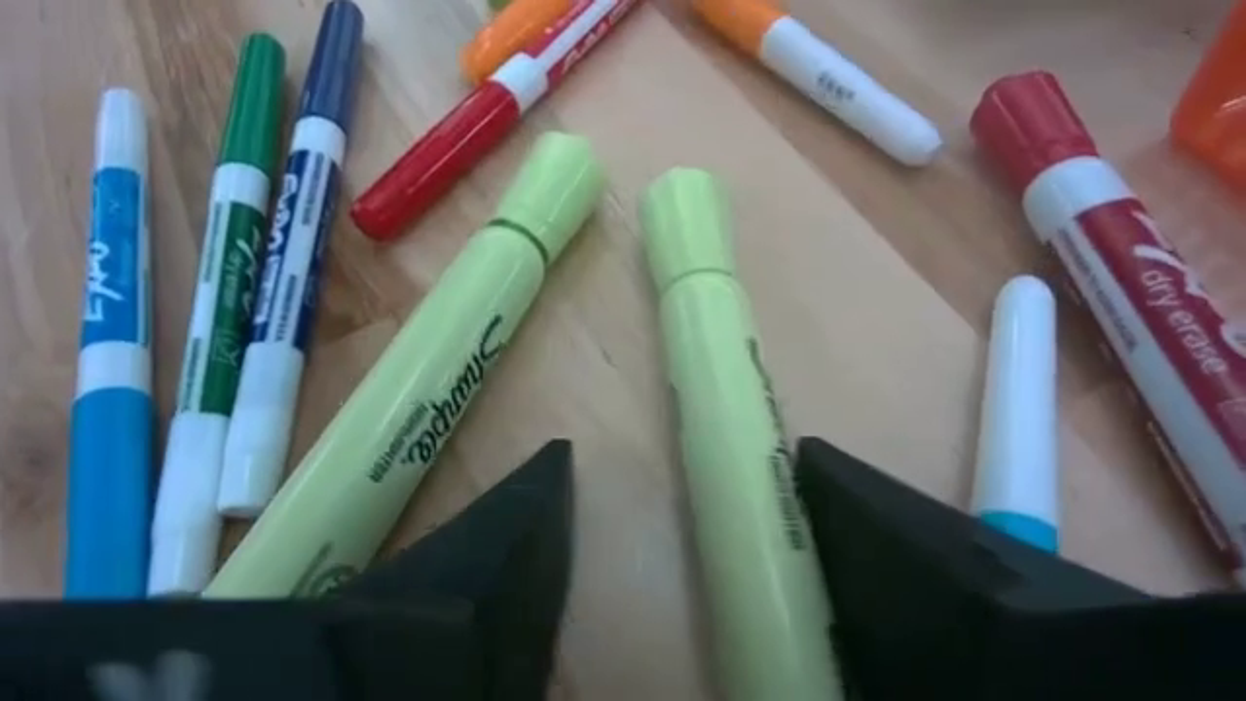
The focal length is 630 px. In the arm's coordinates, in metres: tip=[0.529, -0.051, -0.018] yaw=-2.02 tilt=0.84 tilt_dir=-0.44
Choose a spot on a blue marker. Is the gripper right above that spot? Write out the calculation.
Blue marker: pixel (108, 370)
Where the gripper would land: (685, 460)
Offset right in the image ≈ -0.096 m
Offset up in the image ≈ 0.011 m
Image right, in the arm's axes = (cos(yaw), sin(yaw)) = (cos(-2.02), sin(-2.02)) = (-0.434, -0.901)
Image up, in the arm's axes = (-sin(yaw), cos(yaw)) = (0.901, -0.434)
Move = offset right × image right + offset up × image up = -0.096 × (-0.434, -0.901) + 0.011 × (0.901, -0.434) = (0.052, 0.082) m
New position = tip + move = (0.529, -0.051) + (0.052, 0.082) = (0.581, 0.031) m
Distance to move = √(0.052² + 0.082²) = 0.097 m
Lined up (within 0.02 m)? 0.097 ≥ 0.02, so no
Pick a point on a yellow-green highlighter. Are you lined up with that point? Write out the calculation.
Yellow-green highlighter: pixel (731, 448)
Where the gripper would land: (685, 460)
Offset right in the image ≈ 0.004 m
Offset up in the image ≈ -0.005 m
Image right, in the arm's axes = (cos(yaw), sin(yaw)) = (cos(-2.02), sin(-2.02)) = (-0.434, -0.901)
Image up, in the arm's axes = (-sin(yaw), cos(yaw)) = (0.901, -0.434)
Move = offset right × image right + offset up × image up = 0.004 × (-0.434, -0.901) + (-0.005) × (0.901, -0.434) = (-0.006, -0.001) m
New position = tip + move = (0.529, -0.051) + (-0.006, -0.001) = (0.523, -0.052) m
Distance to move = √((-0.006)² + (-0.001)²) = 0.006 m
Lined up (within 0.02 m)? 0.006 < 0.02, so yes
